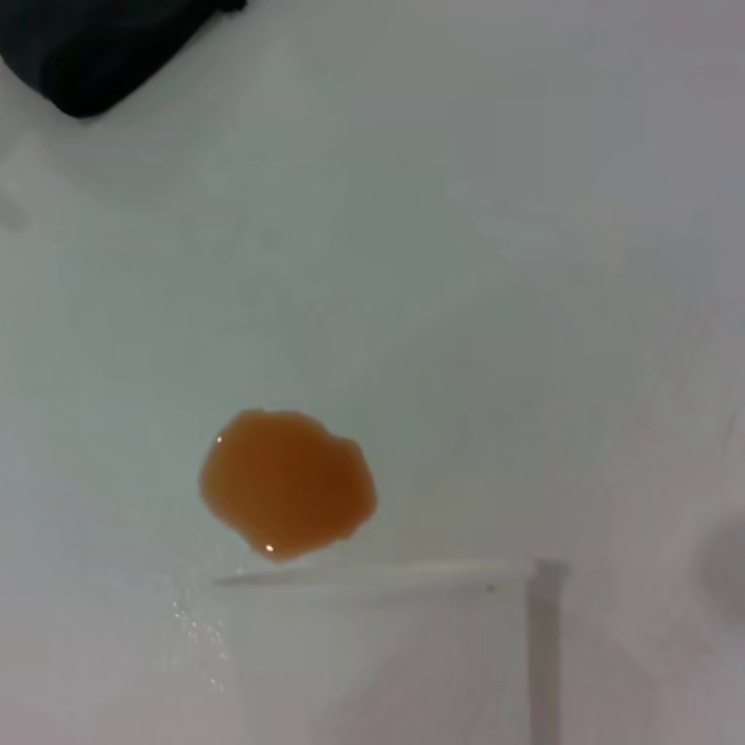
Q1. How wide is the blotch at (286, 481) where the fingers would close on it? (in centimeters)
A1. Just about 4.7cm.

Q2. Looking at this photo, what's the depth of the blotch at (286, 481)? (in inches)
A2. 10.4in or so.

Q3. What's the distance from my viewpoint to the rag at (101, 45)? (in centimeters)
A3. The camera is 28.6cm from the rag at (101, 45).

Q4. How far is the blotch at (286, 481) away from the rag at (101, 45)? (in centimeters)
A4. They're about 14.3cm apart.

